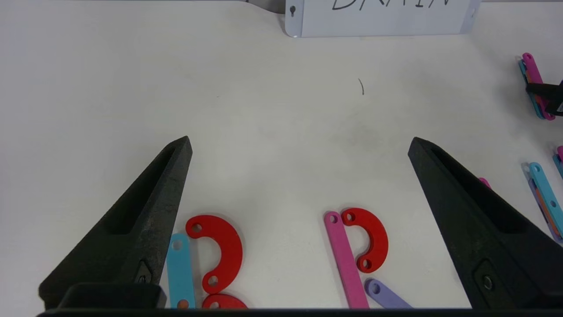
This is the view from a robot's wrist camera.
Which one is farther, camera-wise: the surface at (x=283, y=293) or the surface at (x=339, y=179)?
the surface at (x=339, y=179)
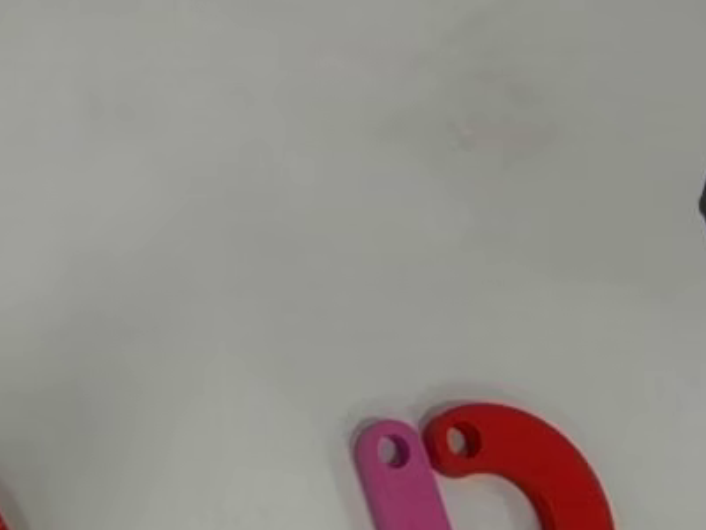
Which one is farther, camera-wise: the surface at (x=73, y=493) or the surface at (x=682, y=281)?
the surface at (x=682, y=281)
